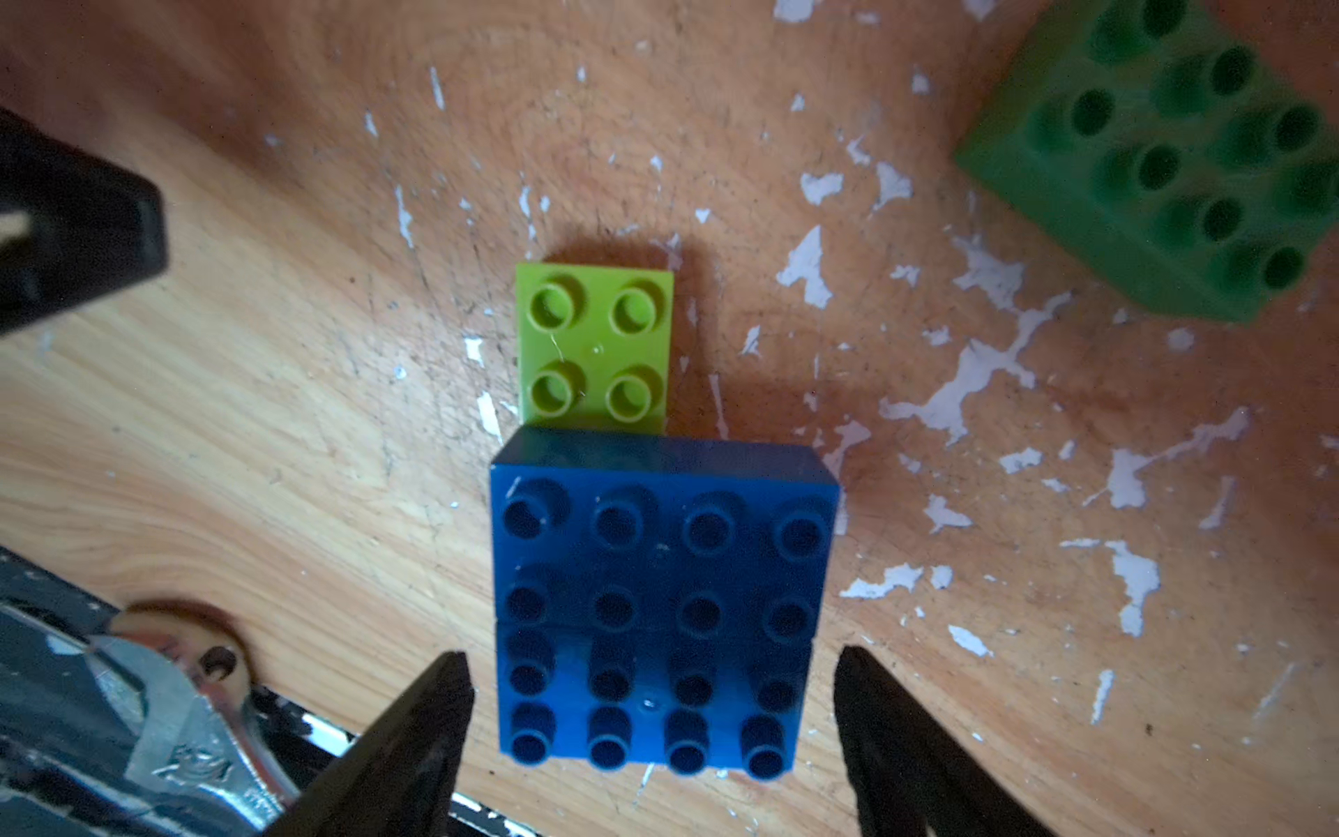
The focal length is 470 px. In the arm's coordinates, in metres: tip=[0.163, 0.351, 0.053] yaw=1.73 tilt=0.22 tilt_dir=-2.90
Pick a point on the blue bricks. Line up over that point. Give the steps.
Blue bricks: at (662, 602)
Spot straight below the gripper: (660, 659)
Offset right in the picture ≈ 0.000 m
Offset up in the picture ≈ 0.013 m
Picture right, in the arm's axes = (cos(yaw), sin(yaw)) = (cos(1.73), sin(1.73)) = (-0.159, 0.987)
Picture up, in the arm's axes = (-sin(yaw), cos(yaw)) = (-0.987, -0.159)
Move = offset right · picture right + offset up · picture up = 0.000 · (-0.159, 0.987) + 0.013 · (-0.987, -0.159) = (-0.013, -0.002) m
Goal = tip + move = (0.163, 0.351) + (-0.013, -0.002) = (0.150, 0.349) m
Distance to move = √((-0.013)² + (-0.002)²) = 0.013 m
Lined up before moving (within 0.02 m)? 0.013 < 0.02, so yes
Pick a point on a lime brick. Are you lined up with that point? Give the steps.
Lime brick: at (595, 340)
Spot straight below the gripper: (660, 659)
Offset right in the picture ≈ -0.015 m
Offset up in the picture ≈ 0.061 m
Picture right, in the arm's axes = (cos(yaw), sin(yaw)) = (cos(1.73), sin(1.73)) = (-0.159, 0.987)
Picture up, in the arm's axes = (-sin(yaw), cos(yaw)) = (-0.987, -0.159)
Move = offset right · picture right + offset up · picture up = -0.015 · (-0.159, 0.987) + 0.061 · (-0.987, -0.159) = (-0.058, -0.025) m
Goal = tip + move = (0.163, 0.351) + (-0.058, -0.025) = (0.105, 0.326) m
Distance to move = √((-0.058)² + (-0.025)²) = 0.063 m
Lined up (within 0.02 m)? 0.063 ≥ 0.02, so no
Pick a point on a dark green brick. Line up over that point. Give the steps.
Dark green brick: at (1173, 153)
Spot straight below the gripper: (660, 659)
Offset right in the picture ≈ 0.092 m
Offset up in the picture ≈ 0.095 m
Picture right, in the arm's axes = (cos(yaw), sin(yaw)) = (cos(1.73), sin(1.73)) = (-0.159, 0.987)
Picture up, in the arm's axes = (-sin(yaw), cos(yaw)) = (-0.987, -0.159)
Move = offset right · picture right + offset up · picture up = 0.092 · (-0.159, 0.987) + 0.095 · (-0.987, -0.159) = (-0.108, 0.076) m
Goal = tip + move = (0.163, 0.351) + (-0.108, 0.076) = (0.055, 0.427) m
Distance to move = √((-0.108)² + 0.076²) = 0.132 m
Lined up before moving (within 0.02 m)? 0.132 ≥ 0.02, so no
